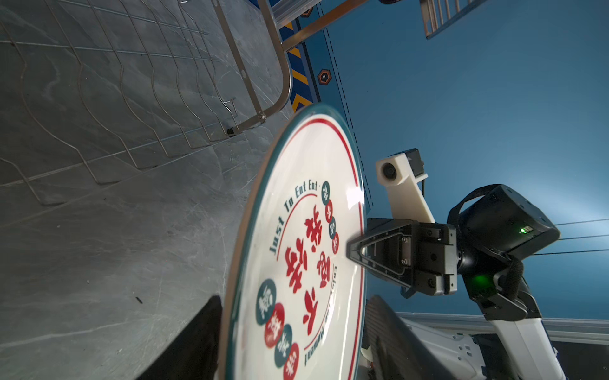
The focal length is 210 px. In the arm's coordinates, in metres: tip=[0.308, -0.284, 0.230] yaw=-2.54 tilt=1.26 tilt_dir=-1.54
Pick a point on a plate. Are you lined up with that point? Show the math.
Plate: at (292, 317)
Where the gripper would land if it went straight down: (277, 309)
Offset right in the picture ≈ 0.025 m
Offset up in the picture ≈ -0.005 m
Picture right, in the arm's axes = (cos(yaw), sin(yaw)) = (cos(-2.54), sin(-2.54)) = (-0.824, -0.566)
Picture up, in the arm's axes = (-sin(yaw), cos(yaw)) = (0.566, -0.824)
Move = offset right * picture right + offset up * picture up = 0.025 * (-0.824, -0.566) + (-0.005) * (0.566, -0.824) = (-0.023, -0.010) m
New position = tip + move = (0.308, -0.284) + (-0.023, -0.010) = (0.285, -0.294) m
Distance to move = sqrt((-0.023)^2 + (-0.010)^2) = 0.025 m
Lined up (within 0.02 m)? 0.025 >= 0.02, so no
